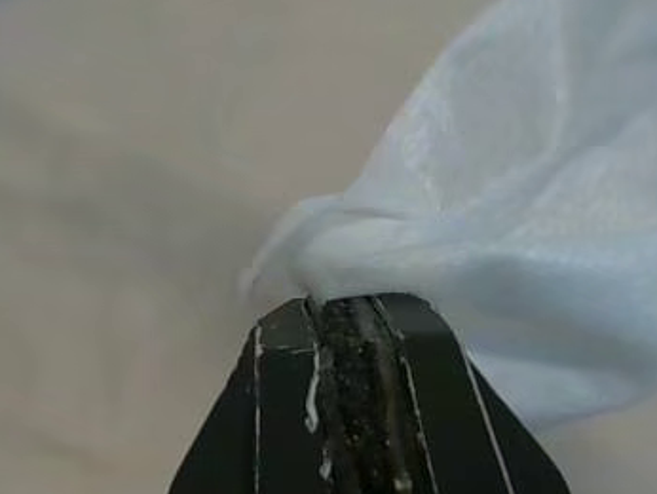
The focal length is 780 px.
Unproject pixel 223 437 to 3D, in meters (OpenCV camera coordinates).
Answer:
(-0.010, 0.018, 0.071)

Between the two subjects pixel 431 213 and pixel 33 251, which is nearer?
pixel 431 213

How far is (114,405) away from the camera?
1.532ft

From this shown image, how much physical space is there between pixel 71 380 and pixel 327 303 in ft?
1.391

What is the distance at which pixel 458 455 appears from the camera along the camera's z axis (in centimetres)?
6.7

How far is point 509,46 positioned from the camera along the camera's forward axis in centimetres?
13.8

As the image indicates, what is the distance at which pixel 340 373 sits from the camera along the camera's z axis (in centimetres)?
7.7

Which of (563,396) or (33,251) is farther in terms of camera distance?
(33,251)

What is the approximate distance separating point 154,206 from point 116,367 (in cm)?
13.0

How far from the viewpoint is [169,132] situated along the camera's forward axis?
60.3cm

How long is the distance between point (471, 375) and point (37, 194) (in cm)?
56.5

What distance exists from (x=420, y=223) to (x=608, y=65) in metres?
0.051

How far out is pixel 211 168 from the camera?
0.571 meters

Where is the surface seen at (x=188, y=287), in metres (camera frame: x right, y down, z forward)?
(-0.093, 0.028, 0.511)

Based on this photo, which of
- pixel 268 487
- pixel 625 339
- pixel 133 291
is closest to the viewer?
pixel 268 487

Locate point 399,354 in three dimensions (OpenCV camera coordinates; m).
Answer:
(0.007, 0.011, 0.078)

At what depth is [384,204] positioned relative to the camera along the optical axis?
118 mm

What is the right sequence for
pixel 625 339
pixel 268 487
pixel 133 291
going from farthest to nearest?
pixel 133 291
pixel 625 339
pixel 268 487

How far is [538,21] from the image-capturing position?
0.459 ft

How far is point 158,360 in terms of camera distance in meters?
0.482

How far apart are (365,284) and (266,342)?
2.3 cm

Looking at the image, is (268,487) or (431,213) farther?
(431,213)
